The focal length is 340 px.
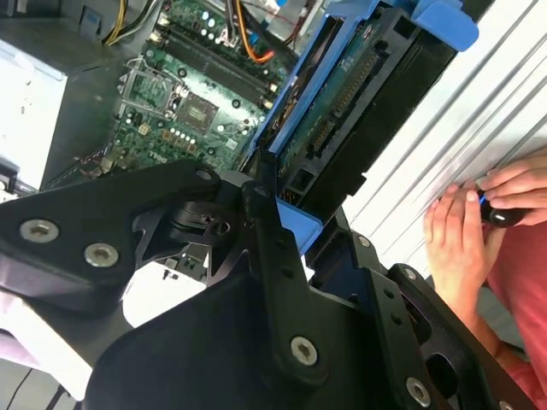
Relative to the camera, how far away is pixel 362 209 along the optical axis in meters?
0.520

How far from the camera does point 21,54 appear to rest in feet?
0.922

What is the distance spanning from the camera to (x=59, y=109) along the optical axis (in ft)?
0.998

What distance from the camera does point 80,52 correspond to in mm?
341

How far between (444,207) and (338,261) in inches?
16.66

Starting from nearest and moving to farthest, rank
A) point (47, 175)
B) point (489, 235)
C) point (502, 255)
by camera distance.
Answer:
point (47, 175) → point (489, 235) → point (502, 255)

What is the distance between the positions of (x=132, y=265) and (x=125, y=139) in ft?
1.451

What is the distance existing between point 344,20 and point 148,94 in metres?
0.356

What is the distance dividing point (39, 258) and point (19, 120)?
32.5 cm

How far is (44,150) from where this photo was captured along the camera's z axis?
0.325 meters

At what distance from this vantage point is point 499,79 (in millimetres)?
417

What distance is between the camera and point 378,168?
19.08 inches

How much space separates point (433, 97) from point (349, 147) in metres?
0.377

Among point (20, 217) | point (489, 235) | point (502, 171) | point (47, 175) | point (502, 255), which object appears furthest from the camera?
point (502, 255)

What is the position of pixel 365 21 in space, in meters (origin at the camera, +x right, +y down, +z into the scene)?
(0.034, -0.065, 0.121)

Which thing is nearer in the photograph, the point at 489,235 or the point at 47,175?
the point at 47,175

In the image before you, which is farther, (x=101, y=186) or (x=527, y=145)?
(x=527, y=145)

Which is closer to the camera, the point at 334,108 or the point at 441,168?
the point at 334,108

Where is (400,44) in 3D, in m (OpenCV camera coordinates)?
(0.040, -0.049, 0.104)

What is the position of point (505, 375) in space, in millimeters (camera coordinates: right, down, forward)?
(63, 47, 91)

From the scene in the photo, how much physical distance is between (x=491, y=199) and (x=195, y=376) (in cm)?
49.8

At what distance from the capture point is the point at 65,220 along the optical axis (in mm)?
72

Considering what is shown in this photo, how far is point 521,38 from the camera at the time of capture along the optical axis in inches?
15.51
